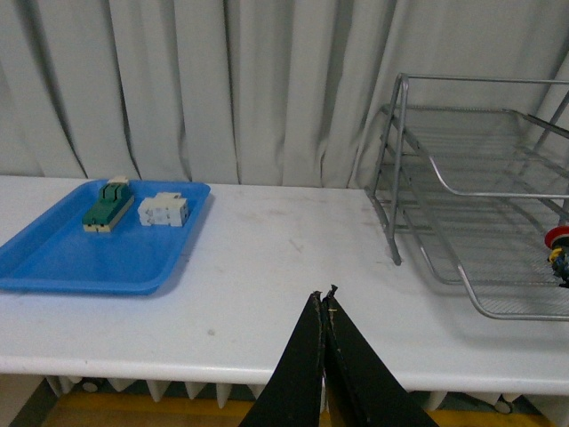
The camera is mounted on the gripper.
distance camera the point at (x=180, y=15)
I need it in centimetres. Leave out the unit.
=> 58.8
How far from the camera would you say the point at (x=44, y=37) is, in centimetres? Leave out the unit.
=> 63.0
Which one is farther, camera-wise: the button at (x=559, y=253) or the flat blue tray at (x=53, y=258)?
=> flat blue tray
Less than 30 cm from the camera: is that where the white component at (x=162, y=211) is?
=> No.
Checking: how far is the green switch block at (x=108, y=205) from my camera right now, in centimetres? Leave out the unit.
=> 63.2
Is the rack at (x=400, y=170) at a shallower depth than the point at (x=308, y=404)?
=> No.
